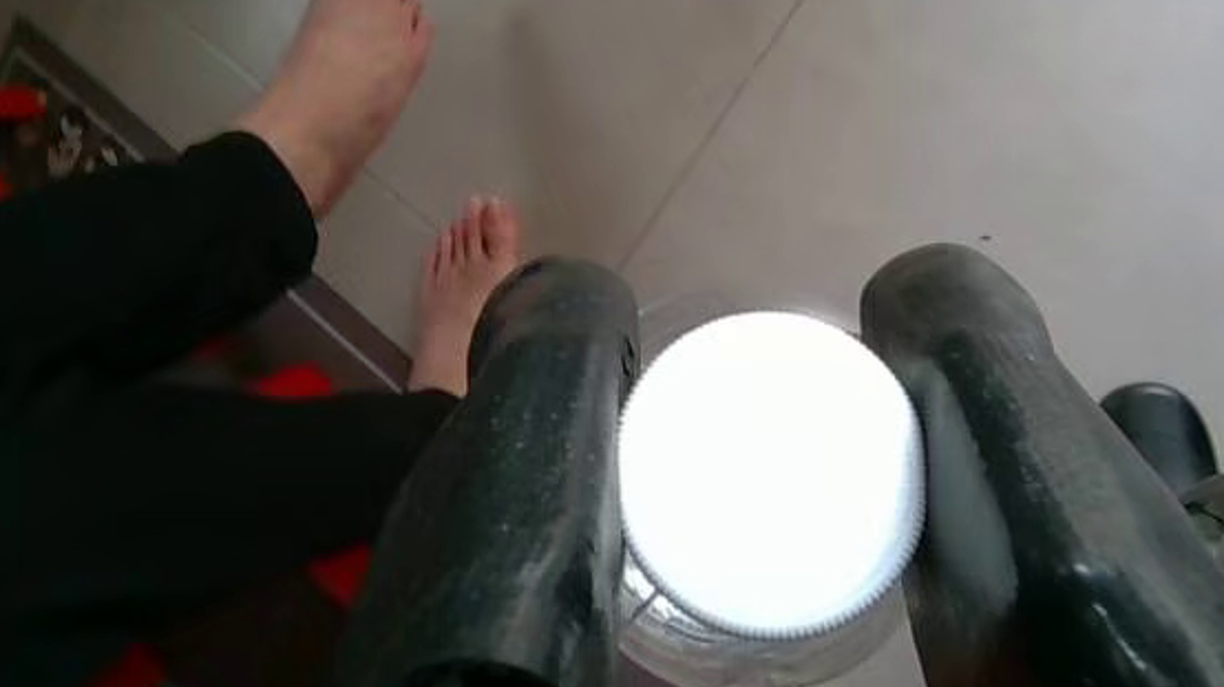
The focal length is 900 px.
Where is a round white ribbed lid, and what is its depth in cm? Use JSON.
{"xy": [769, 471], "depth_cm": 7.4}
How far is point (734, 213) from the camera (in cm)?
66.4
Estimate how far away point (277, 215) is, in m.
0.517
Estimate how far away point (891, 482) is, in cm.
7.4
